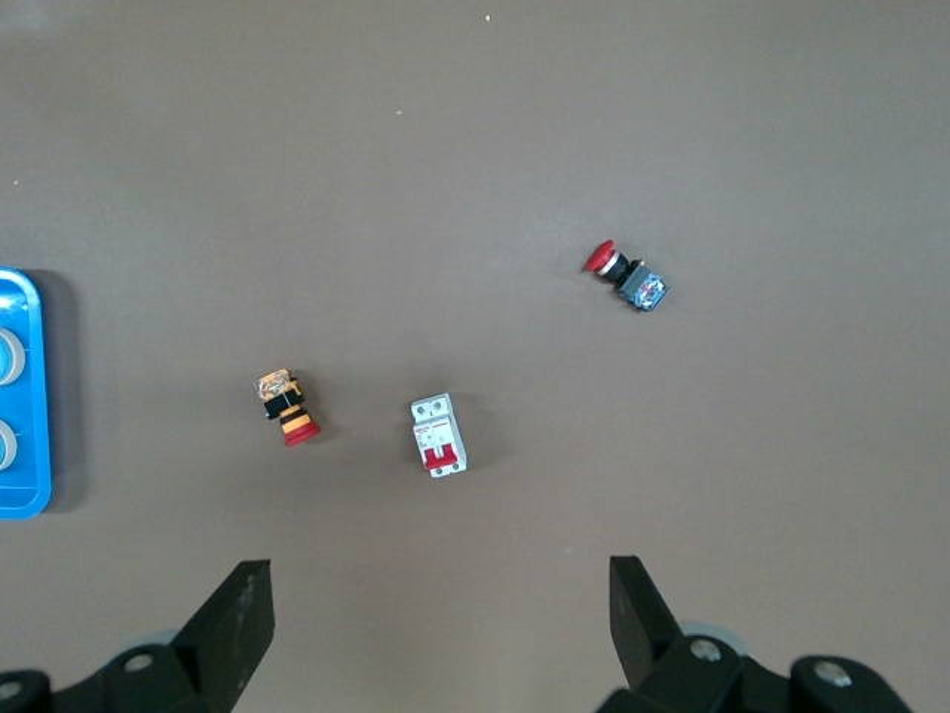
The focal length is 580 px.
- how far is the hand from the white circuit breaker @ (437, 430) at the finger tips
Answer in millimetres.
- 387 millimetres
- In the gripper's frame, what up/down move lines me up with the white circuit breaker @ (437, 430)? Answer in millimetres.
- down by 53 millimetres
